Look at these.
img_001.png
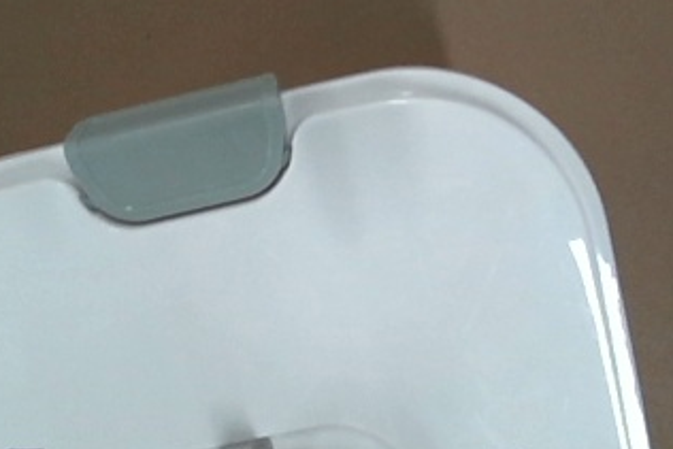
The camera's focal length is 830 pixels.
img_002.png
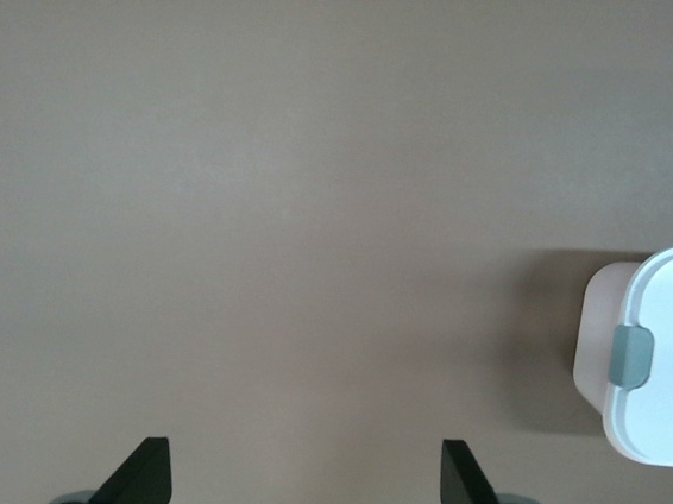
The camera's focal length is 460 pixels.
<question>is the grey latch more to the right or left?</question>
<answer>Right</answer>
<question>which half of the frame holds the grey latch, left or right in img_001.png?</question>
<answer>Left</answer>
